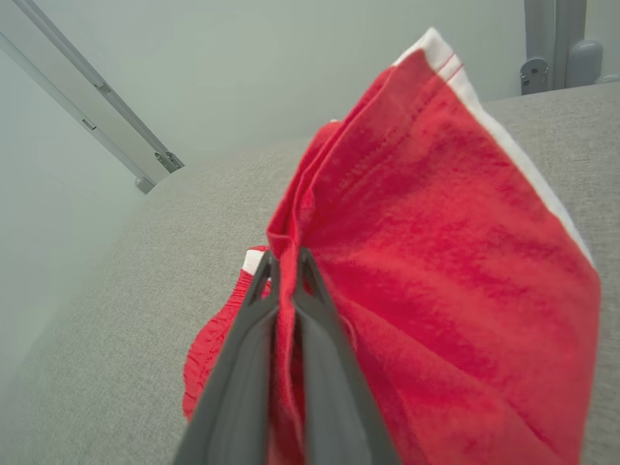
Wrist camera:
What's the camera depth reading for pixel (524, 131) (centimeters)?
24.0
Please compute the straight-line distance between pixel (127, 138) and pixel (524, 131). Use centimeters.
91.8
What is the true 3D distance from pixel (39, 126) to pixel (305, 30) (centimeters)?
66.0
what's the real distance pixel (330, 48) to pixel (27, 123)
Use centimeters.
70.5
